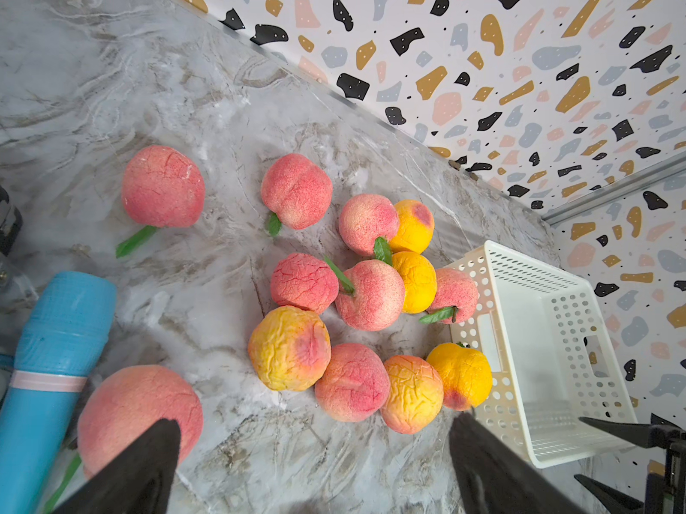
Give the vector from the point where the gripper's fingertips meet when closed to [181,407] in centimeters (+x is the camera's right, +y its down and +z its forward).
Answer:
(-9.3, 3.6, 7.7)

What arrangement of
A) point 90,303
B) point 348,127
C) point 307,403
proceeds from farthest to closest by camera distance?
point 348,127
point 307,403
point 90,303

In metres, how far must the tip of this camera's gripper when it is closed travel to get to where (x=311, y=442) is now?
0.21

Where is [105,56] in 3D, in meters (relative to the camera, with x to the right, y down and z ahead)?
(-0.238, -0.188, 0.272)

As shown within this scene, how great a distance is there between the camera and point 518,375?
506 millimetres

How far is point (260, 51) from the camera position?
41.6 centimetres

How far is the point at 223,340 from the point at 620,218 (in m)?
0.91

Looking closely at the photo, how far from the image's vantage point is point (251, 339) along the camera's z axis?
23.9 cm

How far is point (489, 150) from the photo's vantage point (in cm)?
64.4

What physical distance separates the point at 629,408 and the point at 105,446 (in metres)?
0.71

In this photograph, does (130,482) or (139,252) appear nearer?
(130,482)

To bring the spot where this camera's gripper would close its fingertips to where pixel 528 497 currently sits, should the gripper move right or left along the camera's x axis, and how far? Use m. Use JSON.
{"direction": "right", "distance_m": 0.049}

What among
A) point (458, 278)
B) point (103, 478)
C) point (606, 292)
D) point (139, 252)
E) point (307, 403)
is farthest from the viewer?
point (606, 292)

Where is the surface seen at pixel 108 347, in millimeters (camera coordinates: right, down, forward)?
(-181, 65, 202)

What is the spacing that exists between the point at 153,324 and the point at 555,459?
45.1 centimetres

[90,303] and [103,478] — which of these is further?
[90,303]

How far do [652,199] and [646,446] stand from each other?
1.906 ft

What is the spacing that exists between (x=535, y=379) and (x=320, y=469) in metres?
0.44

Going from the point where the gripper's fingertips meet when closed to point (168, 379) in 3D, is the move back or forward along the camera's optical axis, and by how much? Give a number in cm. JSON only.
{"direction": "forward", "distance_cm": 8.4}

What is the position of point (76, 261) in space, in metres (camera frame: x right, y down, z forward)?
(-0.210, 0.003, 0.207)

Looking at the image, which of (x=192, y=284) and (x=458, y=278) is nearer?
(x=192, y=284)

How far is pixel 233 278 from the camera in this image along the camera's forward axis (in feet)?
0.91

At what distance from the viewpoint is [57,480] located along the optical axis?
0.536ft

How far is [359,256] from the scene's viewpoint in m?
0.39

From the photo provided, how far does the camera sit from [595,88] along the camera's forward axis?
533 millimetres

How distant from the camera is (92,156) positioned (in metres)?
0.24

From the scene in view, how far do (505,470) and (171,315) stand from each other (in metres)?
0.25
